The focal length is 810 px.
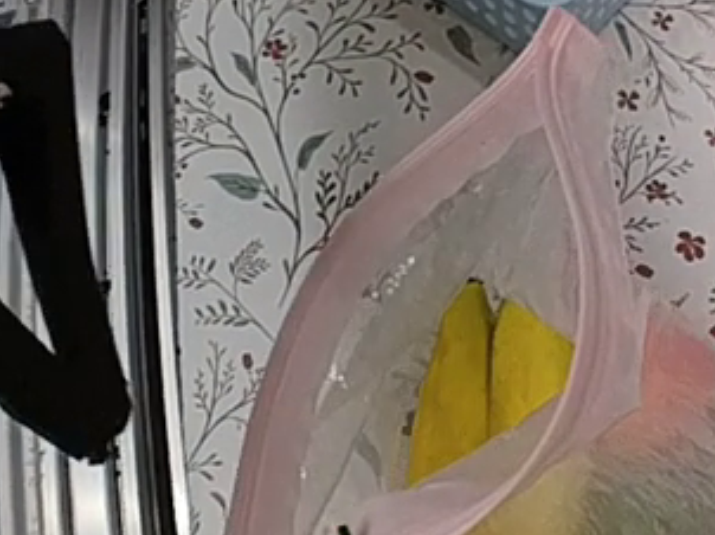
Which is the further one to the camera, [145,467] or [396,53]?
[396,53]

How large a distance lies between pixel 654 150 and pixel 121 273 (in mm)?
305

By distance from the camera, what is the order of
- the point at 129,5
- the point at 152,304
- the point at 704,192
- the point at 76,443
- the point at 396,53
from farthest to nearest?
1. the point at 129,5
2. the point at 396,53
3. the point at 152,304
4. the point at 704,192
5. the point at 76,443

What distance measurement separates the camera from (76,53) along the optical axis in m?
0.509

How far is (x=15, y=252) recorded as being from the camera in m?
0.458

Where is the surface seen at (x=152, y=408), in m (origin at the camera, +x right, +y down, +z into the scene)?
(-0.108, 0.076, 0.416)

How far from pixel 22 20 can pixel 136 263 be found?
8.65 inches

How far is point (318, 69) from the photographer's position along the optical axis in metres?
0.471

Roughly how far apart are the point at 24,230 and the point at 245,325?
0.286 meters

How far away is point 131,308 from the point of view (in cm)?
43.7

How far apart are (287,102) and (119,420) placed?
0.351 m

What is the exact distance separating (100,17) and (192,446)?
297 millimetres

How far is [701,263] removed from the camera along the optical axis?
394 millimetres

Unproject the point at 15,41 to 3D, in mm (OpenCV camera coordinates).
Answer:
(-63, -40, 135)

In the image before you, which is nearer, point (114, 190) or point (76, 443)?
point (76, 443)

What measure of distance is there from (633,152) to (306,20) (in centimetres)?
21.5

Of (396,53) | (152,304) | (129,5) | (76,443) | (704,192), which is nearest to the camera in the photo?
(76,443)

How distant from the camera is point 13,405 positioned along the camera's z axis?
12.1 cm

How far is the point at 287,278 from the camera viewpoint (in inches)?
16.88

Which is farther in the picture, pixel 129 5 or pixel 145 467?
pixel 129 5

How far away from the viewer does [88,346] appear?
13.7 cm

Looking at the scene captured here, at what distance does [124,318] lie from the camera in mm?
435

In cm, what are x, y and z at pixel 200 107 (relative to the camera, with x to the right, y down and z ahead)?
(-9.6, -9.6, 47.5)
